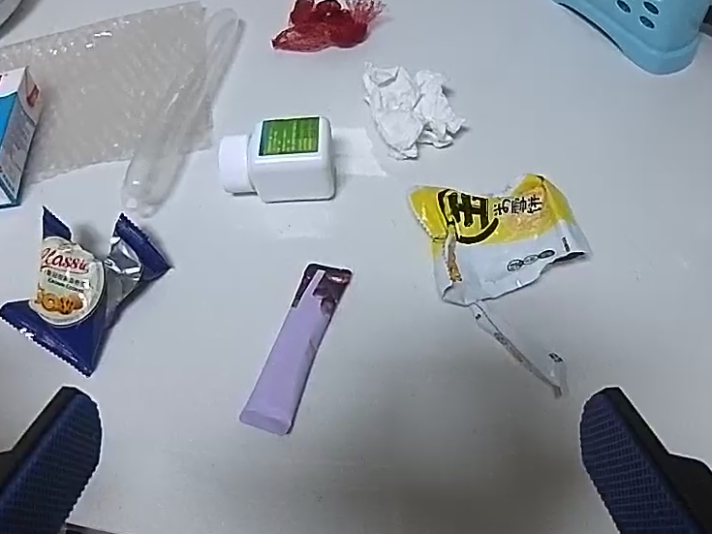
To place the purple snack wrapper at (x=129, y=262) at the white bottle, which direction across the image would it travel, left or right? right
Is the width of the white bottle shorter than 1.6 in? no
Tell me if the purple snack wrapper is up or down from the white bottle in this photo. down
